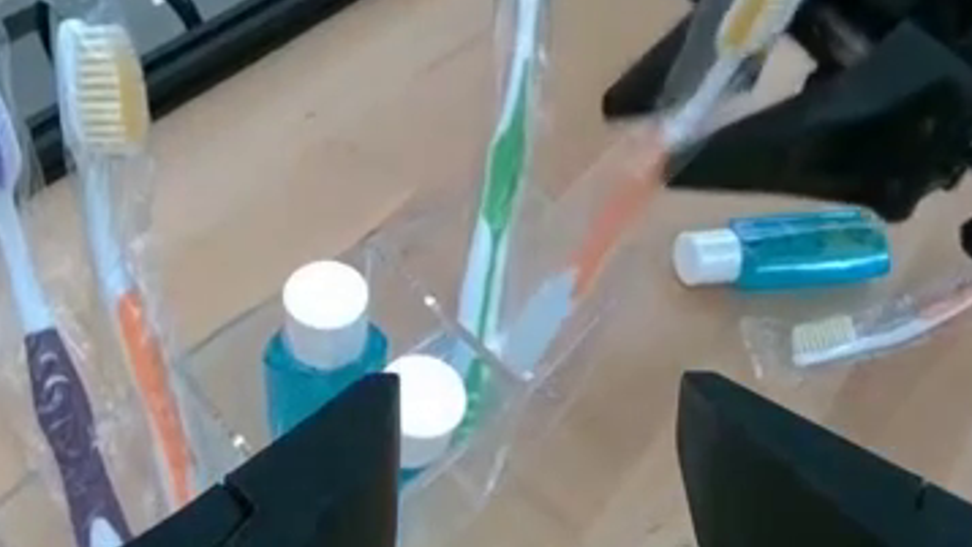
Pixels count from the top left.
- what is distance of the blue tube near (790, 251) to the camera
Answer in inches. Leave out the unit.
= 14.2
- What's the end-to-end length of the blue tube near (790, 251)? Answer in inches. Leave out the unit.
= 3.7
